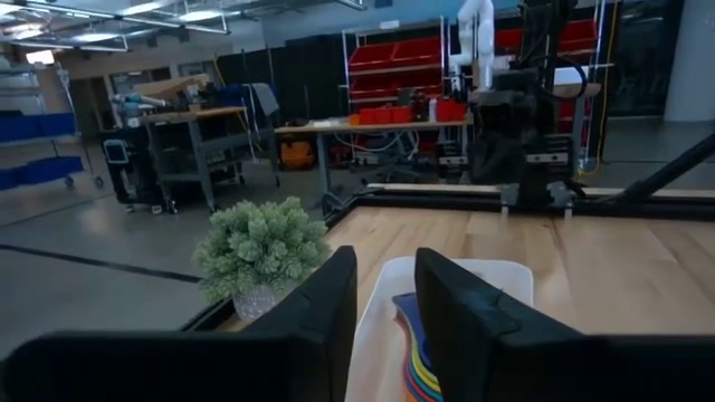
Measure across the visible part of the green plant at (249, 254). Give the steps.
Actual size ≈ 13.1 cm
Edge pixels: (203, 293), (304, 209)
Size in the image = √((304 - 203)² + (293 - 209)²) = 131 px
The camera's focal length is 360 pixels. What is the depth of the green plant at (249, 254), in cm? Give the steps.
Depth = focal length · actual size / size in the image = 360 · 13.1 / 131 = 36.0 cm
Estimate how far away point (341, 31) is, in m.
3.981
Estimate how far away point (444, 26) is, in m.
3.593
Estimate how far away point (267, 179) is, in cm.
446.7
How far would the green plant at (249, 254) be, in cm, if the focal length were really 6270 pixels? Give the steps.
Depth = focal length · actual size / size in the image = 6270 · 13.1 / 131 = 627.0 cm
